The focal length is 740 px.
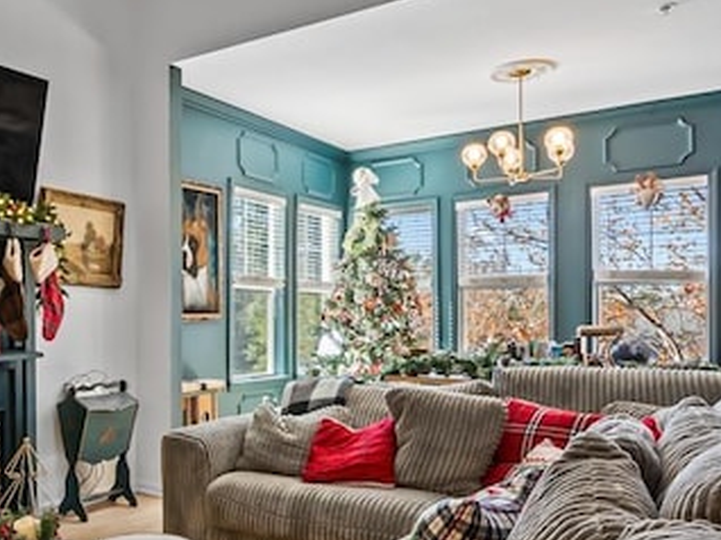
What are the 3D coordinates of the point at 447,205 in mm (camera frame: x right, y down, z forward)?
(768, -569, 6734)

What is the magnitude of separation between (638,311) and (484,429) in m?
3.32

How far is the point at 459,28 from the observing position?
4.27 m

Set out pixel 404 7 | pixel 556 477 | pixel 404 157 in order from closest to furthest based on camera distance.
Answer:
1. pixel 556 477
2. pixel 404 7
3. pixel 404 157

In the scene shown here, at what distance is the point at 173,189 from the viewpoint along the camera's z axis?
462cm

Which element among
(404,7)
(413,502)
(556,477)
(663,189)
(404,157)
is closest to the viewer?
(556,477)

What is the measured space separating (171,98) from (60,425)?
2.13 m

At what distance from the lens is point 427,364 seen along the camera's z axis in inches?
176

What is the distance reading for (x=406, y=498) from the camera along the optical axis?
279cm

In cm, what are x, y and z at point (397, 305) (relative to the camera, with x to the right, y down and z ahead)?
(31, 31, 635)

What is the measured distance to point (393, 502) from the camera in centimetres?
274

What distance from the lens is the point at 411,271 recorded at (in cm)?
677

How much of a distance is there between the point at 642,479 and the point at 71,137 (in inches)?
150

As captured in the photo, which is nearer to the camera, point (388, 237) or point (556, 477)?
point (556, 477)

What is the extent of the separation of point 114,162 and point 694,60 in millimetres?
3756

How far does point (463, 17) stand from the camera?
4.12 m

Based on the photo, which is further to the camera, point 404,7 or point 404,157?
point 404,157

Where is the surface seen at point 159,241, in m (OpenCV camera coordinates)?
(-1.29, -0.18, 4.66)

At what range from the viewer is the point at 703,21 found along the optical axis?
430 cm

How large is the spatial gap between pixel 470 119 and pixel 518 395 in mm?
3376

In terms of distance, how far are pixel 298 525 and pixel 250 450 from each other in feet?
1.61

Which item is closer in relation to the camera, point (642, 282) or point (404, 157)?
point (642, 282)

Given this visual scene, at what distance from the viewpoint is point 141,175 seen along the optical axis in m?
4.74
